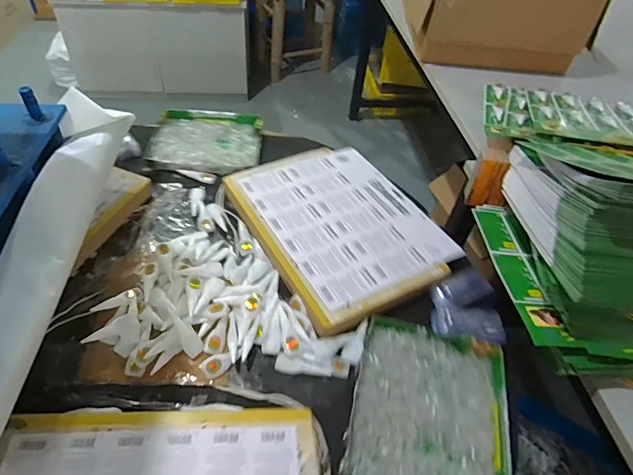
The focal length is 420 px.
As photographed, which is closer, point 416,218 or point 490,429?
point 490,429

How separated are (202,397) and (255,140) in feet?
2.06

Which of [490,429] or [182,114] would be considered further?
[182,114]

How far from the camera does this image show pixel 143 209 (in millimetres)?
858

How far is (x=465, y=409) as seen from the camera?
25.24 inches

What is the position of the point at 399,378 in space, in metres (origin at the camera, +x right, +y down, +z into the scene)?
(0.125, 0.215, 0.663)

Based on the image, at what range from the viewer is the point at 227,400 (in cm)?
61.6

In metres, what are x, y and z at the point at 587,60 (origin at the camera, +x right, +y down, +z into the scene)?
(0.861, -0.567, 1.444)

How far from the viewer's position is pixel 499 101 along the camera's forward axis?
3.597ft

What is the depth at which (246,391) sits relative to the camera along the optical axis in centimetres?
62.9

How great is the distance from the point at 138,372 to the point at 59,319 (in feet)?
0.57

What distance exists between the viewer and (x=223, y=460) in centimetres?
52.9

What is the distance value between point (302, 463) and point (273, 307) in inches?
9.53

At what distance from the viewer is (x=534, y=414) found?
4.634 ft

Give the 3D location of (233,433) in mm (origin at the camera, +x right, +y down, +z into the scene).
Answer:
(-112, 260, 553)

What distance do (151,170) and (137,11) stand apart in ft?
5.94

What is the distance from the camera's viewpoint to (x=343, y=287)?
73.7cm

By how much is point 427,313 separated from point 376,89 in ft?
7.11

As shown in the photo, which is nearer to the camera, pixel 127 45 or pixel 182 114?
pixel 182 114

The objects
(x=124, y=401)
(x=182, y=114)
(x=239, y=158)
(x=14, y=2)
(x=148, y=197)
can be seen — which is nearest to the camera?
(x=14, y=2)

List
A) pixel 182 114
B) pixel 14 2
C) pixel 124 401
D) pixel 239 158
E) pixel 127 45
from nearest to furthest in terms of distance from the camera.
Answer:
pixel 14 2 → pixel 124 401 → pixel 239 158 → pixel 182 114 → pixel 127 45

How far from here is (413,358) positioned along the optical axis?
690mm

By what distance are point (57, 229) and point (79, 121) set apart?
0.25 m
